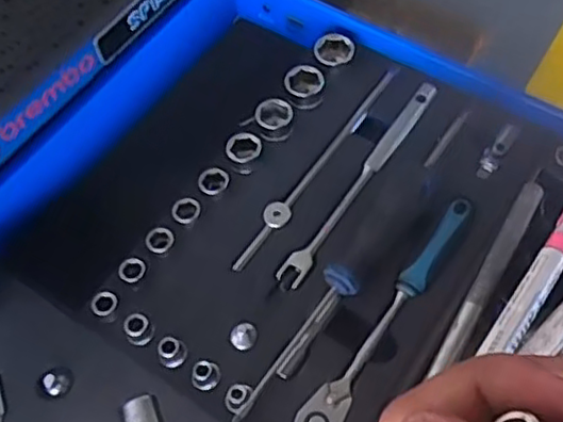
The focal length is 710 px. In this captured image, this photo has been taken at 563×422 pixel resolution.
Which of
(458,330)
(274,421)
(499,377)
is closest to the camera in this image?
(499,377)

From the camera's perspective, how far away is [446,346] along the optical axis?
0.359 m

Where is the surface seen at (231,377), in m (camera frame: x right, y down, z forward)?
(-0.029, 0.098, 0.417)

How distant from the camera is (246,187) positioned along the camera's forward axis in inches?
18.99

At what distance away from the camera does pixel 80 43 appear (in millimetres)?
464

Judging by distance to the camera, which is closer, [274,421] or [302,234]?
[274,421]

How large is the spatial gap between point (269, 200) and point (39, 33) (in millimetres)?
177

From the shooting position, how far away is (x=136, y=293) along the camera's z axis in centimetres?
44.5

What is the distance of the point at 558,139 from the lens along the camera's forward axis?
47.9 centimetres

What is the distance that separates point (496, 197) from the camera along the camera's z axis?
0.474 metres

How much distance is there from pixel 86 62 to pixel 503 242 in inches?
11.35

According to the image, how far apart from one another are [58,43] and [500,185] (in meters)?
0.301

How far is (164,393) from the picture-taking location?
414mm

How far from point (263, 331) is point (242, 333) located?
0.014 m

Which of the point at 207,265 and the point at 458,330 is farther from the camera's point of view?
the point at 207,265

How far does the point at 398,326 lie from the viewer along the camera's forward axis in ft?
1.415

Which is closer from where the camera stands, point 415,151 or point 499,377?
point 499,377

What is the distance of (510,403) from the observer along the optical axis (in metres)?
0.149

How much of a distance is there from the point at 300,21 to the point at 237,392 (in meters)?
0.304

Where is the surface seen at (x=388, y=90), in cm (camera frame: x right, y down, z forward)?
(7.9, -8.9, 52.3)

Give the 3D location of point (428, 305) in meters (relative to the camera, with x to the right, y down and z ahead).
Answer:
(0.092, 0.059, 0.438)

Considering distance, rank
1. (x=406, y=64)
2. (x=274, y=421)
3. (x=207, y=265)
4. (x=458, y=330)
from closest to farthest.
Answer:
(x=458, y=330) < (x=274, y=421) < (x=207, y=265) < (x=406, y=64)

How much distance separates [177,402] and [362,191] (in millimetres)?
179
